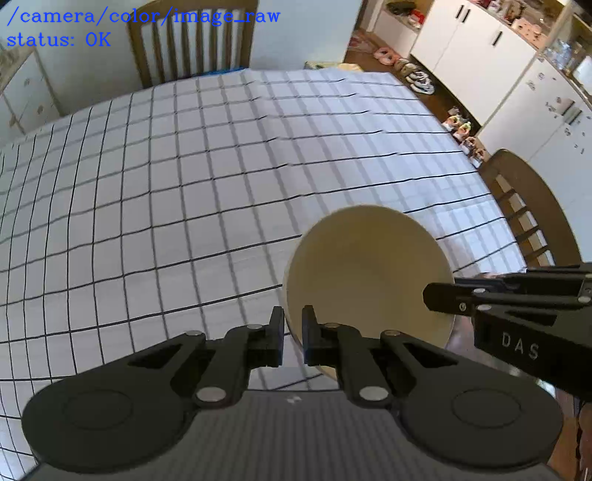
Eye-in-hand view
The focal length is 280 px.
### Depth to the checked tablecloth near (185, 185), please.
30.0cm

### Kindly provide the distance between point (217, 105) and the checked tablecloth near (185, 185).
15.5cm

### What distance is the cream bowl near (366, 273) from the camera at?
18.1cm

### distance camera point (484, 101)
143.4cm

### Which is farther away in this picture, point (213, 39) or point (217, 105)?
point (213, 39)

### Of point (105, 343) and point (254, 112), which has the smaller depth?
point (105, 343)

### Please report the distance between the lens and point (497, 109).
136.2cm

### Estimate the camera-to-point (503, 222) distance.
36.8cm

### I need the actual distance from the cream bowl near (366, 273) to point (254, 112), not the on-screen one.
30.3cm

